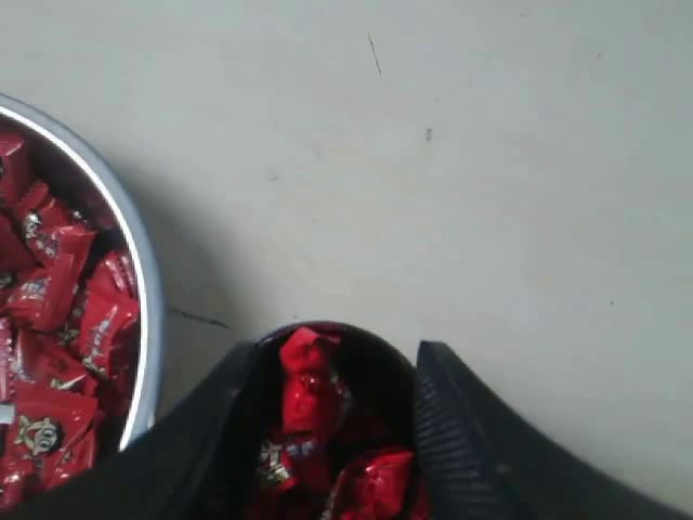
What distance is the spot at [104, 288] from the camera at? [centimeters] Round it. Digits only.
20
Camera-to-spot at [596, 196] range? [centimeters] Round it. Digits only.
27
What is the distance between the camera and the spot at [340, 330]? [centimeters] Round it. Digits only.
15
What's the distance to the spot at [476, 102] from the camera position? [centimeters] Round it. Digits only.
28
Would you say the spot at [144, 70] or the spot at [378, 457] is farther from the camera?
spot at [144, 70]
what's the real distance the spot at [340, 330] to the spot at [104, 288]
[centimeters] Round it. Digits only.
10
